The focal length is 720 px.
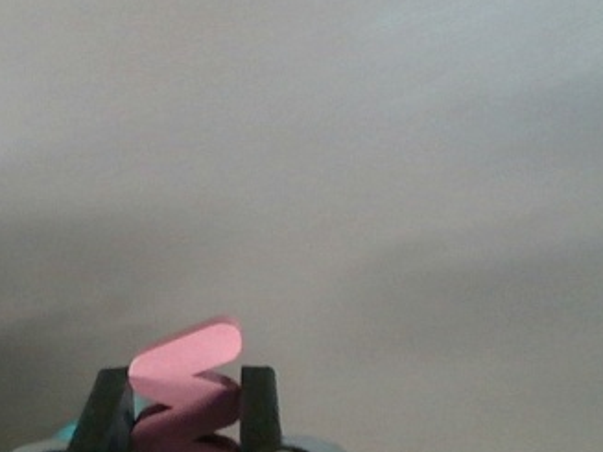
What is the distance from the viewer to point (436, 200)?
29.3cm

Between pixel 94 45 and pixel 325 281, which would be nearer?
pixel 94 45

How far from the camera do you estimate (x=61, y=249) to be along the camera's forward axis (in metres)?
0.282

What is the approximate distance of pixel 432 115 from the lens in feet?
0.945

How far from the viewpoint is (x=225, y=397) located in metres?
0.157

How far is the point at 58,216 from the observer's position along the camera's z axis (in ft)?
0.920

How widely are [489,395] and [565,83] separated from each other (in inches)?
5.08

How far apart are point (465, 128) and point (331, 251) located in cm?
7.3

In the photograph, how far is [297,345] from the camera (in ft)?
0.971

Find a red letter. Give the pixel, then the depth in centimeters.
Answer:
[187,384], 15.7 centimeters

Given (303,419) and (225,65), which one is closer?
(225,65)

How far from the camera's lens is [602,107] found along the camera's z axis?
0.963ft

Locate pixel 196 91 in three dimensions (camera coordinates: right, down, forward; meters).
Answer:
(-0.042, -0.054, 0.279)

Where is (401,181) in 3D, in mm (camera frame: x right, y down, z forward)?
(39, -18, 291)

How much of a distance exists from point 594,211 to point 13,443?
0.253m

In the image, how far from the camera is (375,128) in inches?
11.29

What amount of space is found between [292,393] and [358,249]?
0.210ft
